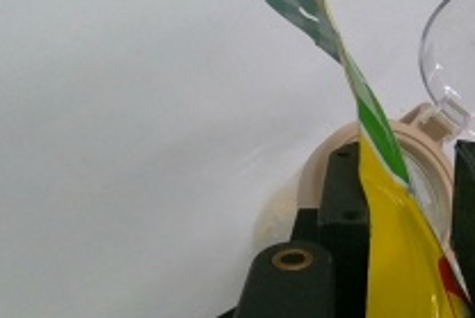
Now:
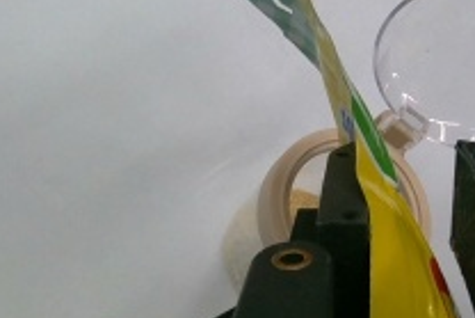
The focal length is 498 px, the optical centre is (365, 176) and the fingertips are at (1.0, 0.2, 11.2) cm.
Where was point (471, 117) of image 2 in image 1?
out of view
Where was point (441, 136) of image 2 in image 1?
out of view
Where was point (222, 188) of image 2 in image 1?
[255, 175]
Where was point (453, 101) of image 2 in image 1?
out of view
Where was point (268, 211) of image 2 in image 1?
[307, 198]
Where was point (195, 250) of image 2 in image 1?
[226, 236]
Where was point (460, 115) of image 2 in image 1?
out of view
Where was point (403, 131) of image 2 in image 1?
[442, 124]
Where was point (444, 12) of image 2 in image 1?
out of view
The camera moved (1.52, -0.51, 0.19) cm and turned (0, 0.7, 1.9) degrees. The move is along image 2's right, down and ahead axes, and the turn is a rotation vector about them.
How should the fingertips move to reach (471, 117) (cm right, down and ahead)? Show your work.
In image 1: out of view, so can't triangulate
Depth by eye: about 22.3 cm
Right of the camera = (x - centre x) * depth / focal length = (471 - 365) * 22.3 / 498 = 4.7 cm
Down from the camera = (y - centre y) * depth / focal length = (117 - 176) * 22.3 / 498 = -2.6 cm
Offset = (right, down, depth) - fingertips = (4.7, -2.6, 22.3) - (1.0, 0.2, 11.2) = (3.7, -2.8, 11.1) cm
Between the fingers? no
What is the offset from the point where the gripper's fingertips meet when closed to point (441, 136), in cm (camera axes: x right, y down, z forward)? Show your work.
In image 1: out of view, so can't triangulate
Depth by eye: about 23.2 cm
Right of the camera = (x - centre x) * depth / focal length = (441 - 365) * 23.2 / 498 = 3.5 cm
Down from the camera = (y - centre y) * depth / focal length = (136 - 176) * 23.2 / 498 = -1.9 cm
Offset = (right, down, depth) - fingertips = (3.5, -1.9, 23.2) - (1.0, 0.2, 11.2) = (2.5, -2.1, 12.0) cm
Between the fingers? no
